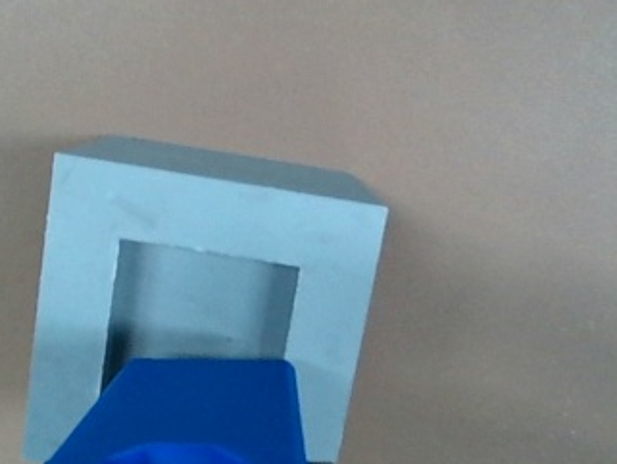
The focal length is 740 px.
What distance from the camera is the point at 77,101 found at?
26.1 cm

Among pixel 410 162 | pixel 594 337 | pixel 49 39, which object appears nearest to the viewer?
pixel 49 39

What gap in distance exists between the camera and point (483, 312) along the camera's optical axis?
0.292 metres

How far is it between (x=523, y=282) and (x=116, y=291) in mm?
161

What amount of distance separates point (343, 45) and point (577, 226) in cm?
11.2

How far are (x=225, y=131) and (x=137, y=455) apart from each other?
0.148 metres

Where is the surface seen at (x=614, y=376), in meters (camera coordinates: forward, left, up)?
(0.303, -0.120, -0.057)

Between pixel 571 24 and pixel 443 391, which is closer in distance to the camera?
pixel 571 24

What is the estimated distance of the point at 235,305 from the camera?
0.695ft

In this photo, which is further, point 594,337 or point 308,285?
point 594,337

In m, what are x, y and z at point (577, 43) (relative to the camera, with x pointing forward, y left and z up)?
(0.275, -0.096, 0.068)

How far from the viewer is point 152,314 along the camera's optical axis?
21.0cm

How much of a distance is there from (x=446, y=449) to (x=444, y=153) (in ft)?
0.389

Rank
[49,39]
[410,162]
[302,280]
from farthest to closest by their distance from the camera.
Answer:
[410,162] → [49,39] → [302,280]

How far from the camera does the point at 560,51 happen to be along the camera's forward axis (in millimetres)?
275

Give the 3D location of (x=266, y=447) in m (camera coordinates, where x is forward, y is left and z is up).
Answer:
(0.148, 0.009, -0.043)

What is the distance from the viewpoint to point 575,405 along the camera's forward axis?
0.995 feet

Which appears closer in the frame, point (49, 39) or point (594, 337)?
point (49, 39)

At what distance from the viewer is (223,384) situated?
0.187 metres

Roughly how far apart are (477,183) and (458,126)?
0.023 meters

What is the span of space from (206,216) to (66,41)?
10.8 centimetres

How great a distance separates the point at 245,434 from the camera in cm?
15.5

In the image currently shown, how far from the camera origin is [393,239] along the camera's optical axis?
283 millimetres
